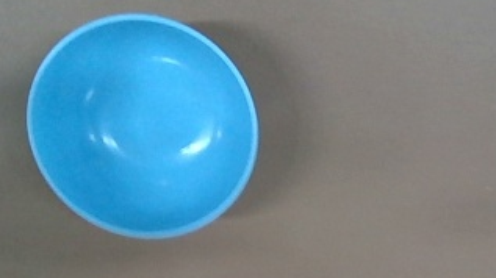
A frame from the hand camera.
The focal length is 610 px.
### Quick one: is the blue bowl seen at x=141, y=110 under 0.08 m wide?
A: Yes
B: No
B

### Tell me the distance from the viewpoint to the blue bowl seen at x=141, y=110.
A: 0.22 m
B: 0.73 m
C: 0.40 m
C

